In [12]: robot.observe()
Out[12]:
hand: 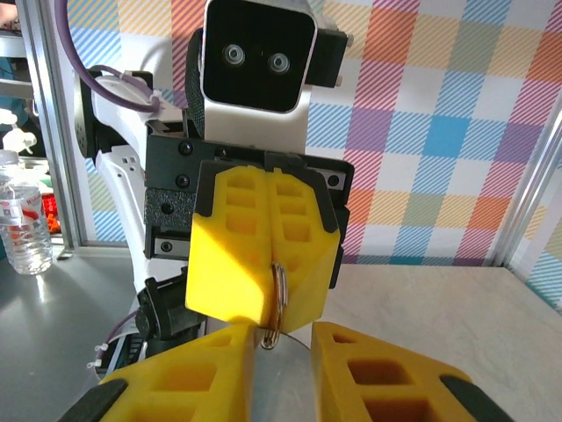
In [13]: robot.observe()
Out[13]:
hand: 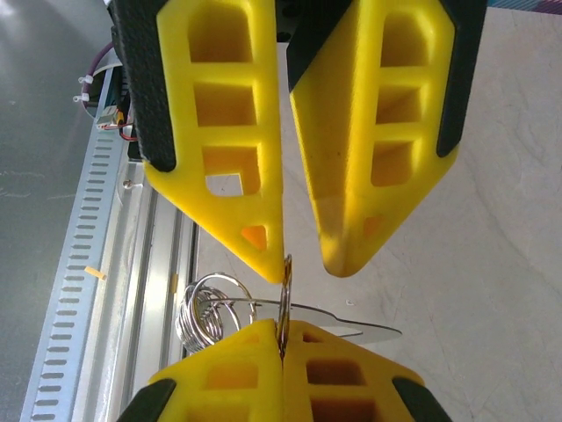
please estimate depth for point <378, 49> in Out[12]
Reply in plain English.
From the lens, point <378, 49> in Out[12] is about 25.1 inches away.
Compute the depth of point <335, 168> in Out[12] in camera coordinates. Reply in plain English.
Point <335, 168> in Out[12] lies at roughly 7.0 inches from the camera.
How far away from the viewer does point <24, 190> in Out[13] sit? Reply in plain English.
The distance from the camera to point <24, 190> in Out[13] is 14.6 inches.
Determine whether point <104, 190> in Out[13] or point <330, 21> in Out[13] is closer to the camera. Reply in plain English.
Between point <104, 190> in Out[13] and point <330, 21> in Out[13], the one that comes first in depth is point <330, 21> in Out[13].
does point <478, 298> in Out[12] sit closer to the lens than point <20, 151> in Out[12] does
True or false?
True
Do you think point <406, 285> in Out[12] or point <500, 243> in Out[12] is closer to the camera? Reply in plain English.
Comparing how far point <406, 285> in Out[12] and point <500, 243> in Out[12] are from the camera, the nearer is point <406, 285> in Out[12].
